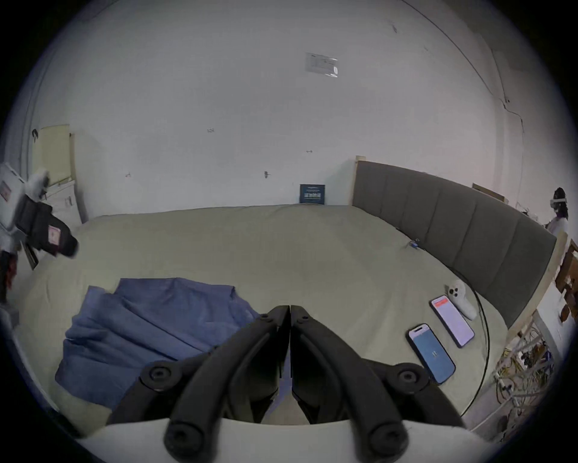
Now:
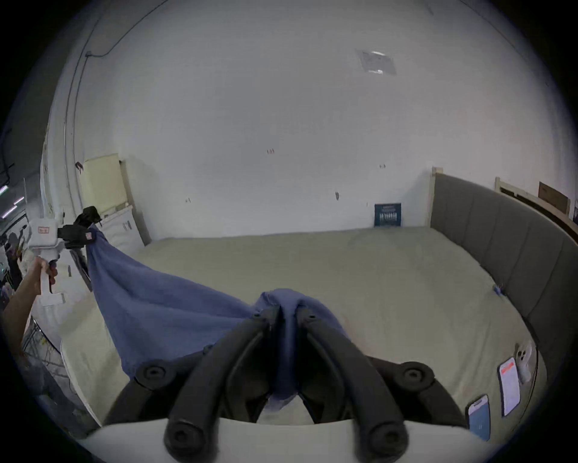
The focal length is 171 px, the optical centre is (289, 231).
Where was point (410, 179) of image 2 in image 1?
[334, 164]
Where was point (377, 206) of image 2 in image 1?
[302, 186]
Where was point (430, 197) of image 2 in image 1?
[352, 181]
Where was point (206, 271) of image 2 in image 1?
[142, 235]
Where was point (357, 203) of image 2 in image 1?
[284, 182]
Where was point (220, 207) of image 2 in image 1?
[158, 181]
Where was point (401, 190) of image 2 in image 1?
[325, 173]
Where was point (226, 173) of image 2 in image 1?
[167, 148]
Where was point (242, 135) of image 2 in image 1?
[188, 113]
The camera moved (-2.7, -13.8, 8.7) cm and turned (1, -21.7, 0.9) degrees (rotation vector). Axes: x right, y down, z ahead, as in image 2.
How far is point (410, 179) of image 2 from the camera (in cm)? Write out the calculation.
Match in image 1: (334, 164)
Lens distortion: too large to triangulate
Depth: about 80.7 cm
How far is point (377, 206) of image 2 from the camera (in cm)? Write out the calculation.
Match in image 1: (302, 186)
Lens distortion: too large to triangulate
Depth: about 90.3 cm
